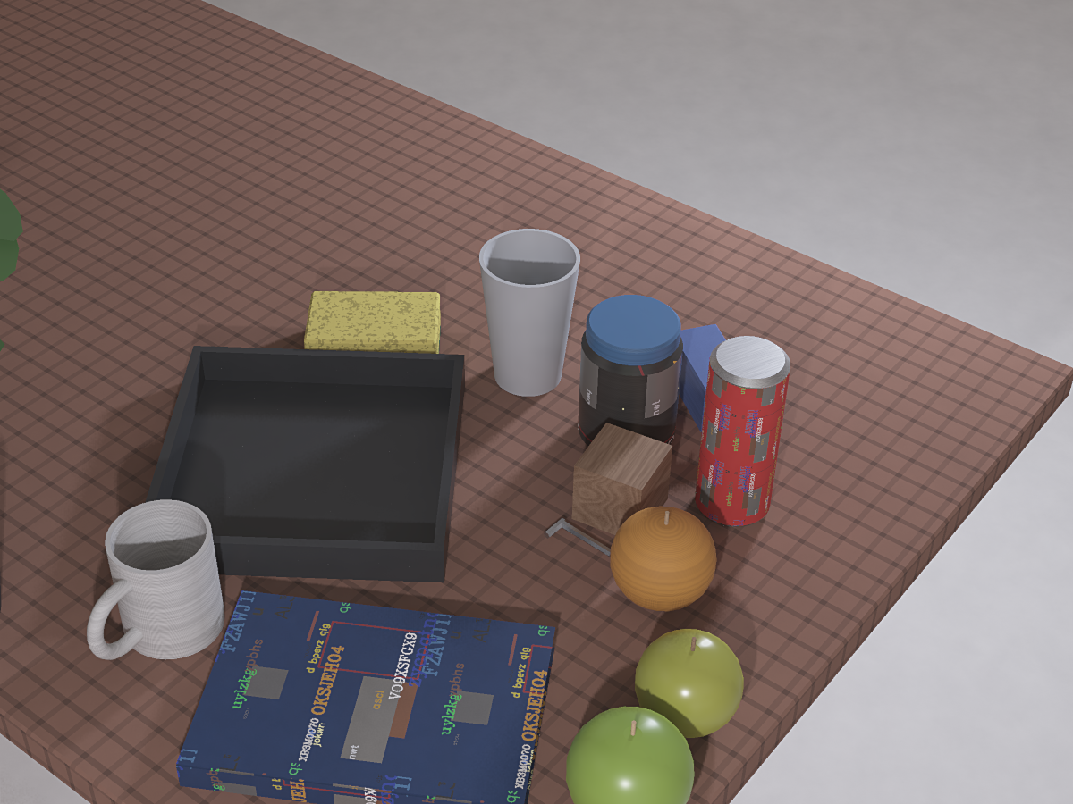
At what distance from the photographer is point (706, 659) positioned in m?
0.982

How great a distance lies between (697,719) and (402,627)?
0.654 feet

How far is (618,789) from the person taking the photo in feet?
3.003

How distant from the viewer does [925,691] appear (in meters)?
1.883

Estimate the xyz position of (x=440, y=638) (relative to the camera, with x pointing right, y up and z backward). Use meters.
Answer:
(-0.061, -0.149, -1.044)

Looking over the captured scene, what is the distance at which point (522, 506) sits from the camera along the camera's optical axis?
3.824 ft

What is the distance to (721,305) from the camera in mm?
1348

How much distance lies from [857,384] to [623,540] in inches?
11.84

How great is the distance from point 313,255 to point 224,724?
1.681 feet

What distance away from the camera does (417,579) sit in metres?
1.107

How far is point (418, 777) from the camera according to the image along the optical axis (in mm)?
962

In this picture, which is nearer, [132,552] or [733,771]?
[733,771]

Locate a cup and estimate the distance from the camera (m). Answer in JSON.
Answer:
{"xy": [528, 310], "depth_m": 1.193}

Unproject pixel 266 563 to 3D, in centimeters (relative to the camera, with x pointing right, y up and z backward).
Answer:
(-18.0, -10.8, -110.2)

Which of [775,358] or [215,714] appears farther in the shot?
[775,358]

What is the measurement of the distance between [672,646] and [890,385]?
377 mm

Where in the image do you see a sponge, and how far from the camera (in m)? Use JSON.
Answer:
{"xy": [374, 322], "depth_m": 1.267}

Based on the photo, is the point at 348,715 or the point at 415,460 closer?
the point at 348,715

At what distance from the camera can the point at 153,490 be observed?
1128 mm
